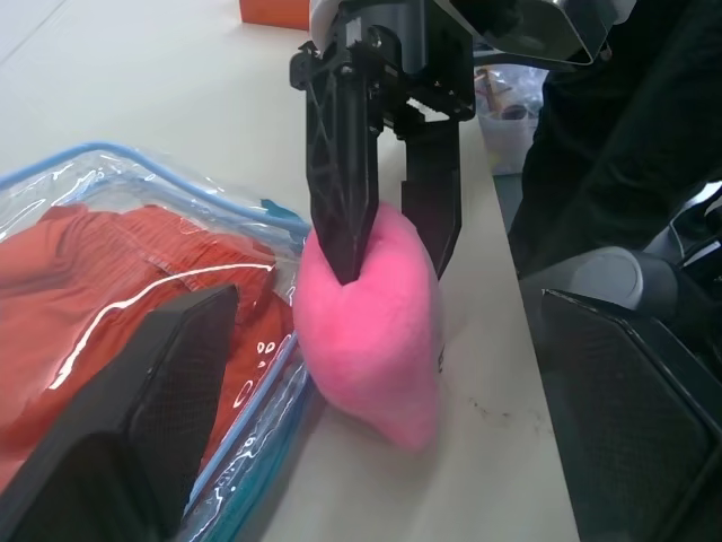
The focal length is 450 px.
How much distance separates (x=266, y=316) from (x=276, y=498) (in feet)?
0.250

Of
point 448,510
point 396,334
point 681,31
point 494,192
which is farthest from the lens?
point 681,31

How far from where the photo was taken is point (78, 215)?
236 millimetres

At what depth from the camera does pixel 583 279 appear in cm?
37.3

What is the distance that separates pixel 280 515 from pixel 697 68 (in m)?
0.540

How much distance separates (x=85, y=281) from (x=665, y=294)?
1.367ft

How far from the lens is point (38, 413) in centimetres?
17.5

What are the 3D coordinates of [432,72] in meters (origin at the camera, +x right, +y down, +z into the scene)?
(0.027, -0.076, 0.168)

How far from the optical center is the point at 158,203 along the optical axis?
0.874 ft

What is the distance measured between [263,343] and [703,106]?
51.8 cm

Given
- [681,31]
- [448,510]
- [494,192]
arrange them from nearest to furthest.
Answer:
[448,510] → [494,192] → [681,31]

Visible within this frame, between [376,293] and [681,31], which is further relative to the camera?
[681,31]

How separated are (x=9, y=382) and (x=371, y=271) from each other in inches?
6.34

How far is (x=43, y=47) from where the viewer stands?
0.426 m

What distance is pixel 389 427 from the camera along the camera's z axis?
16.3 centimetres

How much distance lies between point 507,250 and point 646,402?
21.7 centimetres

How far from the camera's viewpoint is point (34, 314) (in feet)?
0.663

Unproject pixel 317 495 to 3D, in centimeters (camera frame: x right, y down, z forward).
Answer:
(-1.8, 9.1, 18.2)

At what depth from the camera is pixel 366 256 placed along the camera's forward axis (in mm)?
146

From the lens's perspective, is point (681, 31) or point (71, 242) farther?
point (681, 31)

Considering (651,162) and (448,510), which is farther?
(651,162)

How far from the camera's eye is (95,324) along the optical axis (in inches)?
7.82

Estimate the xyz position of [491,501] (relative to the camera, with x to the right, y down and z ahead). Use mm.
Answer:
(55, 96, 186)
